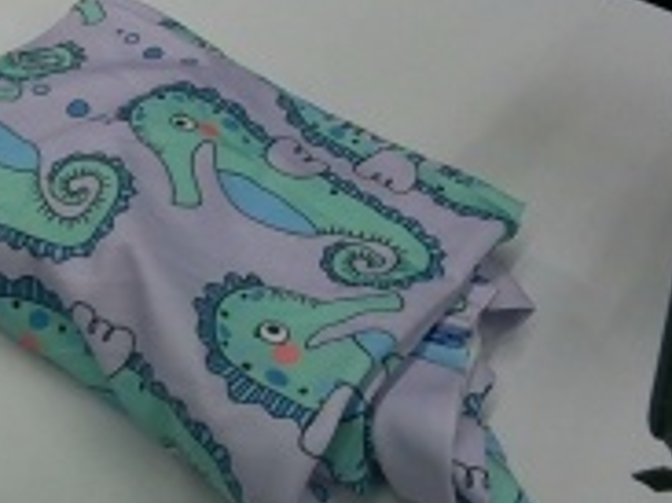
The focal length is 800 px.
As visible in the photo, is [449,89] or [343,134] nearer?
[343,134]

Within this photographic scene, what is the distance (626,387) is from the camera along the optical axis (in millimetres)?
310

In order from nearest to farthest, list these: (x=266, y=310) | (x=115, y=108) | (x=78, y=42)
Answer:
(x=266, y=310) < (x=115, y=108) < (x=78, y=42)

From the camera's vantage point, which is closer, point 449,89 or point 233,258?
point 233,258

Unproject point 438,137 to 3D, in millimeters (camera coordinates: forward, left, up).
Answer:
(369, -44, 51)

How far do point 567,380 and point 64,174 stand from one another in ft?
0.632

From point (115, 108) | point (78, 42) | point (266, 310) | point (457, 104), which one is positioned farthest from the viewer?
point (457, 104)

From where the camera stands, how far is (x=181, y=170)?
0.866ft

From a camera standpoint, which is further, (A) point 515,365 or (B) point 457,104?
(B) point 457,104

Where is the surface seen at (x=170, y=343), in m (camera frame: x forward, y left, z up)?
(0.219, 0.046, -0.026)

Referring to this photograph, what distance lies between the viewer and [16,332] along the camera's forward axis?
0.244 m

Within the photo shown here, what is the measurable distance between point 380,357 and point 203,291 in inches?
2.13

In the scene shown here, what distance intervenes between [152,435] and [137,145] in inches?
3.80

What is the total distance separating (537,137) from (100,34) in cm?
20.1

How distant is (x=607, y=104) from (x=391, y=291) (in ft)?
0.685

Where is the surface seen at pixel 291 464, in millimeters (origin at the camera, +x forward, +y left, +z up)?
(202, 12, -53)

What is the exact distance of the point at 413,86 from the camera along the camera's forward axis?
1.273 ft

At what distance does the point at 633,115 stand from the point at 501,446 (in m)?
0.197

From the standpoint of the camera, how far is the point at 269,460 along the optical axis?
20.3 centimetres

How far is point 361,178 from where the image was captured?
0.291 metres

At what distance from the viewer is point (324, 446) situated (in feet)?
0.674

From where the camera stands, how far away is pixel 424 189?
0.962ft

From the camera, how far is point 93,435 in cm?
24.5
